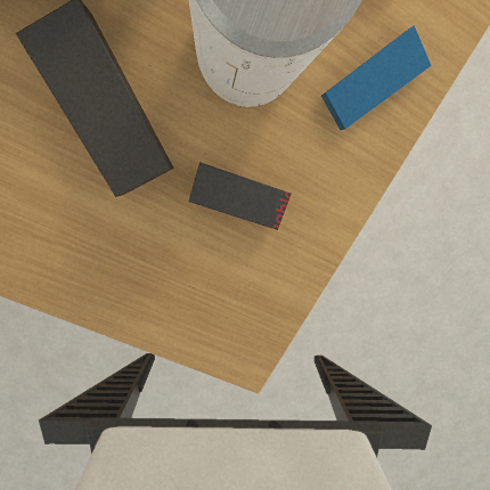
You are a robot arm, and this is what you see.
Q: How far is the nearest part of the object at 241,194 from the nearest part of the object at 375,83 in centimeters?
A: 6.2 cm.
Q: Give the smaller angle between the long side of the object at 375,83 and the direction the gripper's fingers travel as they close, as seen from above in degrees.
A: 36°.
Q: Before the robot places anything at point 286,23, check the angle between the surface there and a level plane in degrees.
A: 0°.
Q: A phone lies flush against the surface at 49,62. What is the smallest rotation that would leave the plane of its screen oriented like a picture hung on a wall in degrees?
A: 90°.
